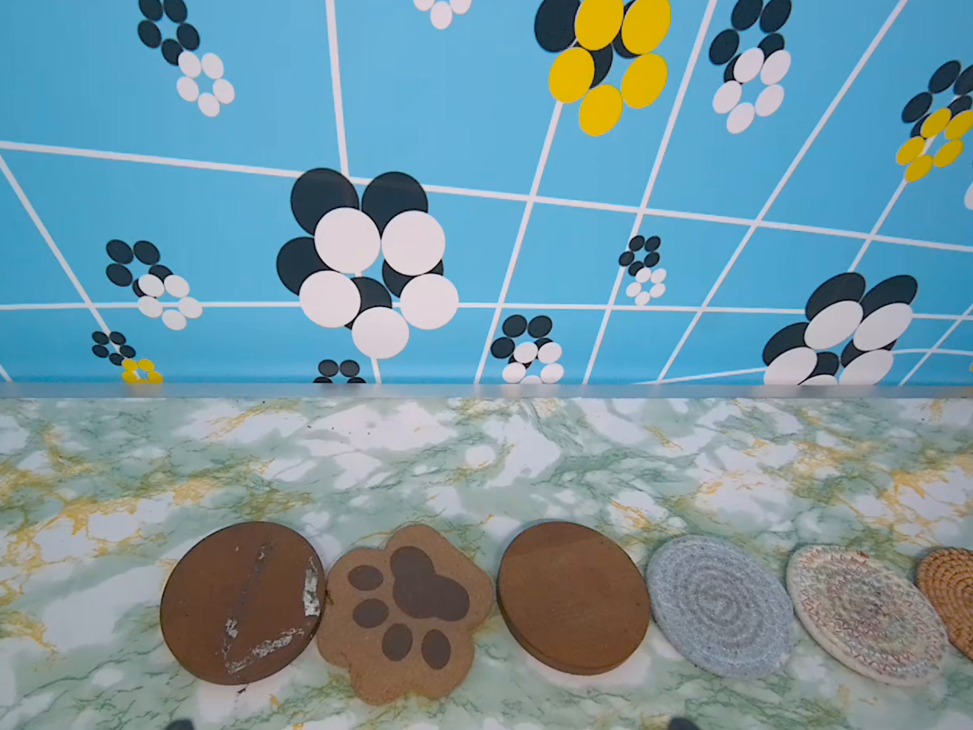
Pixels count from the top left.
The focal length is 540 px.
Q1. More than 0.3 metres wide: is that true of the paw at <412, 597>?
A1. no

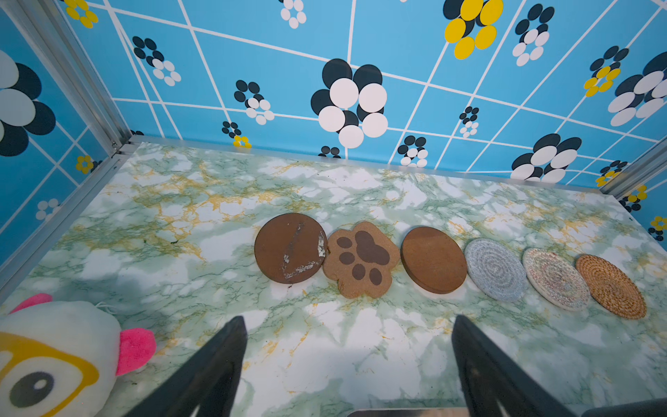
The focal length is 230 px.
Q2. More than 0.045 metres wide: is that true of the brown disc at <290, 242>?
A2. yes

